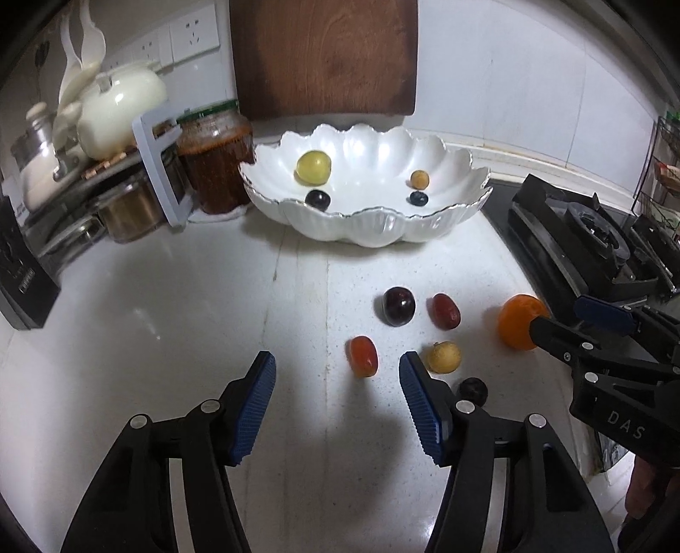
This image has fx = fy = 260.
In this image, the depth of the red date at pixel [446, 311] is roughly 7.2 inches.
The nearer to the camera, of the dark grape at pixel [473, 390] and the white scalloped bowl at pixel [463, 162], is the dark grape.
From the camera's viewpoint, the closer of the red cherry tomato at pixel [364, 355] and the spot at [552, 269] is the red cherry tomato at pixel [364, 355].
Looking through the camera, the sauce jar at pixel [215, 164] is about 10.2 inches away.
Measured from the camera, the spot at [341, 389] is 6.4 inches away.
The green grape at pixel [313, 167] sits 12.1 inches from the camera.
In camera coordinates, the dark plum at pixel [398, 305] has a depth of 7.2 inches.
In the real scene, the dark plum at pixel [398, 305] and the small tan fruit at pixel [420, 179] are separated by 8.2 inches, point to point.
